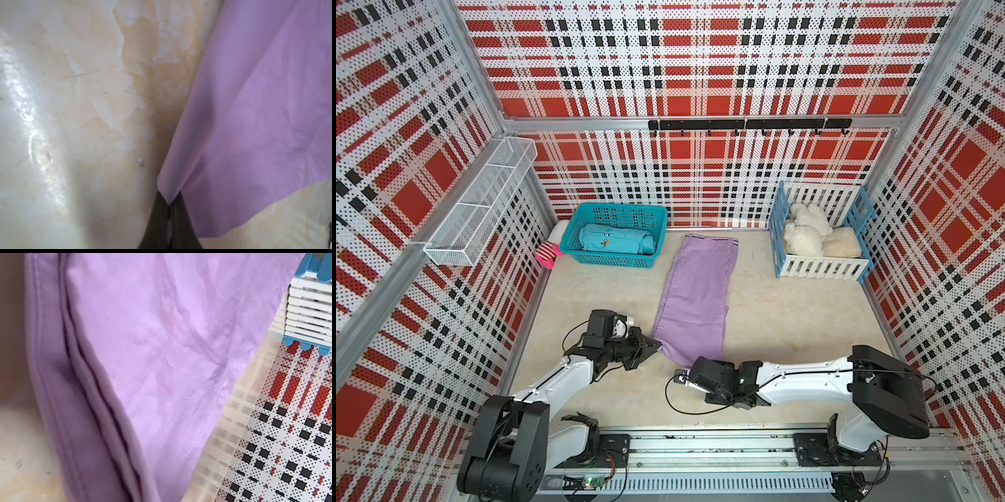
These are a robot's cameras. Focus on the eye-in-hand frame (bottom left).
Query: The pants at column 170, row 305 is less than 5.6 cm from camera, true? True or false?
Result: false
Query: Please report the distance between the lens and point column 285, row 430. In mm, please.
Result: 780 mm
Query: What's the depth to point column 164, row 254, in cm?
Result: 12.0 cm
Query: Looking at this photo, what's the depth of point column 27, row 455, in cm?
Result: 12.6 cm
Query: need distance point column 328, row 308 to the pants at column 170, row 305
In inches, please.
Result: 20.3 in
